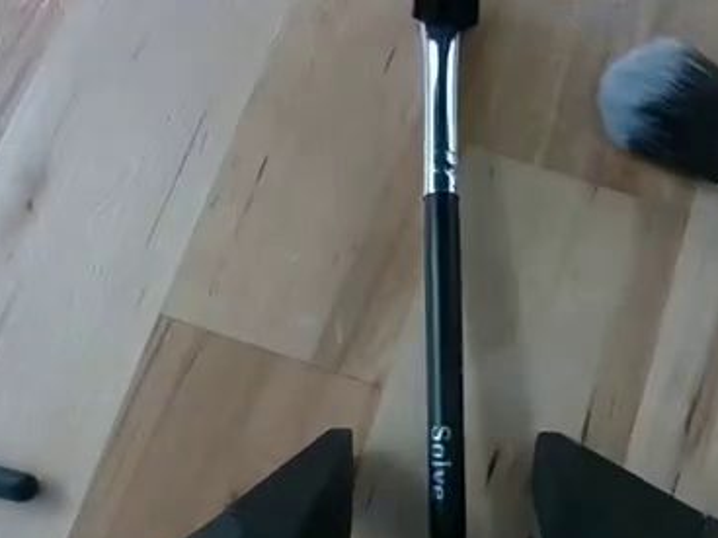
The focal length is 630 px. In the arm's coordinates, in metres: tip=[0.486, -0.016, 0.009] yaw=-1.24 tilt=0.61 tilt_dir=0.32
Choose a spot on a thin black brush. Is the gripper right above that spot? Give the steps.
Thin black brush: pixel (443, 293)
Going straight down, the gripper lands at: (456, 466)
Offset right in the image ≈ -0.002 m
Offset up in the image ≈ 0.028 m
Image right, in the arm's axes = (cos(yaw), sin(yaw)) = (cos(-1.24), sin(-1.24)) = (0.325, -0.946)
Image up, in the arm's axes = (-sin(yaw), cos(yaw)) = (0.946, 0.325)
Move = offset right × image right + offset up × image up = -0.002 × (0.325, -0.946) + 0.028 × (0.946, 0.325) = (0.026, 0.011) m
Goal = tip + move = (0.486, -0.016) + (0.026, 0.011) = (0.512, -0.005) m
Distance to move = √(0.026² + 0.011²) = 0.028 m
Lined up (within 0.02 m)? 0.028 ≥ 0.02, so no
